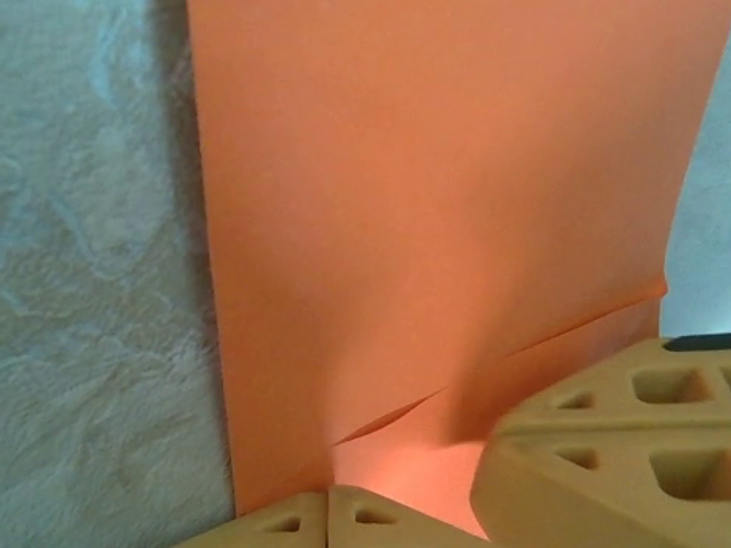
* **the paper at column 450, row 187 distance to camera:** 0.08 meters
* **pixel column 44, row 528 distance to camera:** 0.06 meters
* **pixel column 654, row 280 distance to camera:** 0.13 meters
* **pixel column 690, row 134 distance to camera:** 0.11 meters
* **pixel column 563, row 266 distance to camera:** 0.11 meters
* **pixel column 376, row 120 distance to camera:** 0.07 meters
